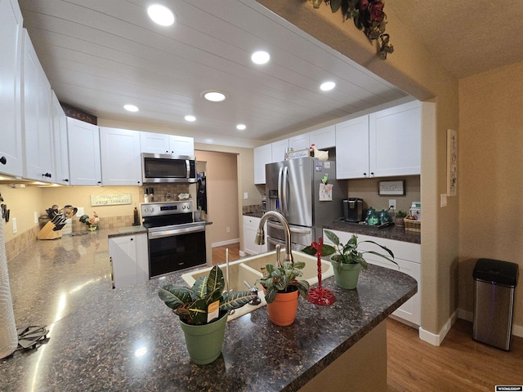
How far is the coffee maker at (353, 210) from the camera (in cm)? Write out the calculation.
Edge pixels: (353, 197), (353, 222)
Actual size ≈ 31.2 cm
Size in pixels = 222 - 197 = 25 px
Focal length ≈ 220 px
Distance = focal length × actual size / size in pixels = 220 × 31.2 / 25 = 274.6 cm
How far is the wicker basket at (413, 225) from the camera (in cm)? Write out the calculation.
Edge pixels: (403, 223), (420, 223)
Actual size ≈ 16.8 cm
Size in pixels = 420 - 403 = 17 px
Distance = focal length × actual size / size in pixels = 220 × 16.8 / 17 = 217.4 cm
